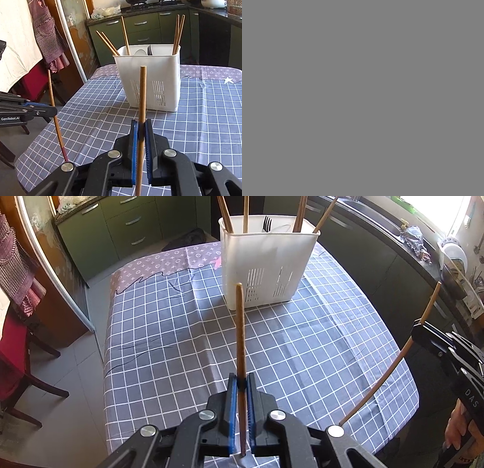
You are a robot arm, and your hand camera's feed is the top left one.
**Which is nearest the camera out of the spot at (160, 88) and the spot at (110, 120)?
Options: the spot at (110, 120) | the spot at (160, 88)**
the spot at (160, 88)

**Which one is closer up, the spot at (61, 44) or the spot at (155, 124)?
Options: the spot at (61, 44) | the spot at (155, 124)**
the spot at (155, 124)

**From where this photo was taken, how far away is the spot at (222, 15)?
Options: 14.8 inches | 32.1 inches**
32.1 inches

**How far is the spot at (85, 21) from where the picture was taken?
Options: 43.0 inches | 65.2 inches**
65.2 inches

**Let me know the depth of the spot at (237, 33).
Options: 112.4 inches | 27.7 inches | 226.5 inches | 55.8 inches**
27.7 inches

